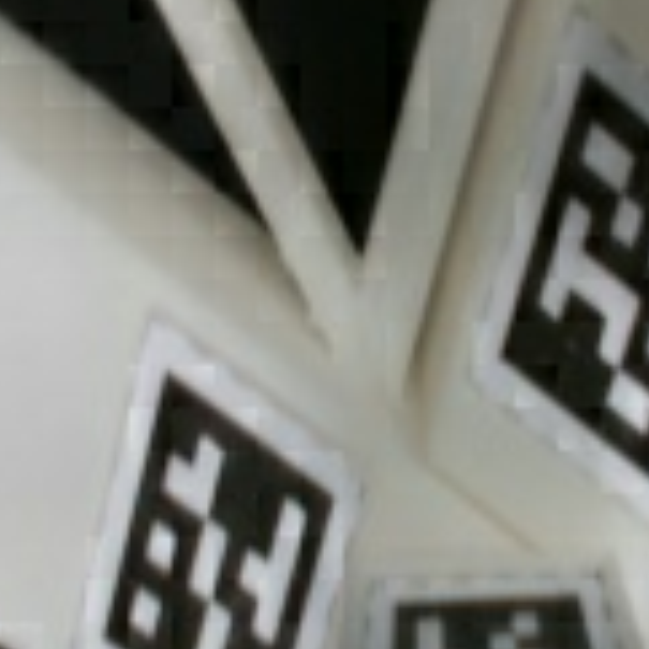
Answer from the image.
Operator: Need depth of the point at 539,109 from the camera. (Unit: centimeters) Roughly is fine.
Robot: 9 cm
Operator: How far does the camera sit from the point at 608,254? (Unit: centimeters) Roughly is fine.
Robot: 9 cm
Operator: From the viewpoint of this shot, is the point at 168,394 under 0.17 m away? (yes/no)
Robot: yes
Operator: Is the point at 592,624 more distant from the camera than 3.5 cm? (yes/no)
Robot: yes
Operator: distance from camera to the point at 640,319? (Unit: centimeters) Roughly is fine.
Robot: 9 cm
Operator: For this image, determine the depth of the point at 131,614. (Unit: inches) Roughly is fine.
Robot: 4 in
